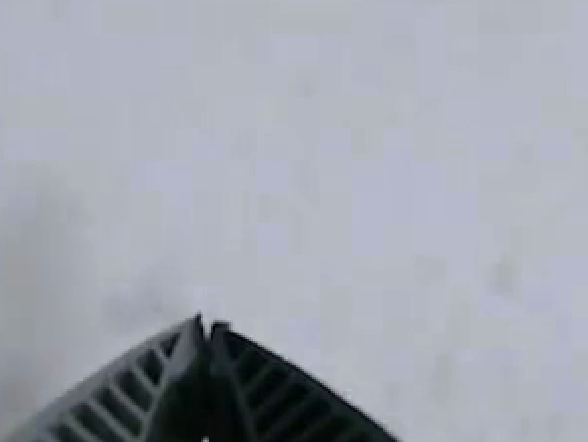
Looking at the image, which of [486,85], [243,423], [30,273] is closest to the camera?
[243,423]

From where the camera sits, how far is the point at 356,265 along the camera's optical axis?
17.1 centimetres

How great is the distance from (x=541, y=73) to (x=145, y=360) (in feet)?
0.359

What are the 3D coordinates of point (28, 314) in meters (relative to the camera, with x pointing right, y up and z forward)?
(-0.048, -0.017, 0.161)

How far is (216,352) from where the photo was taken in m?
0.119

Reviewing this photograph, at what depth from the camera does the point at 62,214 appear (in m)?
0.166

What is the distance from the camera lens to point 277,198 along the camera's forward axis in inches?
6.76

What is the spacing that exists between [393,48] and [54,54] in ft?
0.223

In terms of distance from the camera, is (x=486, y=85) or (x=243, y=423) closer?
(x=243, y=423)

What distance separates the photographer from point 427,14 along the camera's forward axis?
7.25 inches

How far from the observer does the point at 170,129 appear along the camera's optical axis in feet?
0.564

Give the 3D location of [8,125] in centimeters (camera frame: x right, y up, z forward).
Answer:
(-5.5, 1.8, 16.8)

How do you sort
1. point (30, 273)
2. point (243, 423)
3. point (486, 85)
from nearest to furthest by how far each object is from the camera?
point (243, 423), point (30, 273), point (486, 85)

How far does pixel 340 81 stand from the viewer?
0.179 m

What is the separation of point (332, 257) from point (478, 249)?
2.9 cm

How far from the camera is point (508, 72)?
184 millimetres

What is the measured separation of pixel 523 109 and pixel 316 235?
0.051 m

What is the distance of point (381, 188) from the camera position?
0.175 m

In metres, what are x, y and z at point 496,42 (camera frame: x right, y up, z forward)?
(0.042, 0.037, 0.185)

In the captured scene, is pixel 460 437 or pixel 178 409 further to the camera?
pixel 460 437

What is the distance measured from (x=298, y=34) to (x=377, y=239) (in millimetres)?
45
